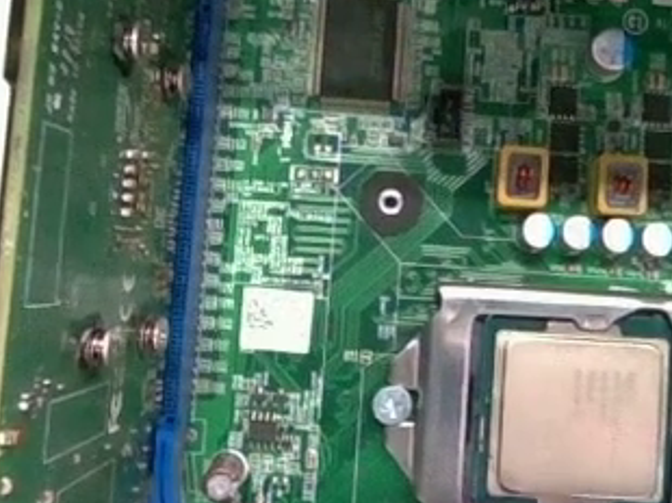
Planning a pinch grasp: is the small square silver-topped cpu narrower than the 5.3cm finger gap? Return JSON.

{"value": true}

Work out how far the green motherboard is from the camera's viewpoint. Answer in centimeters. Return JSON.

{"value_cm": 17}

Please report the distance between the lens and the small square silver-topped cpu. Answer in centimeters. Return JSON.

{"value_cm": 16}

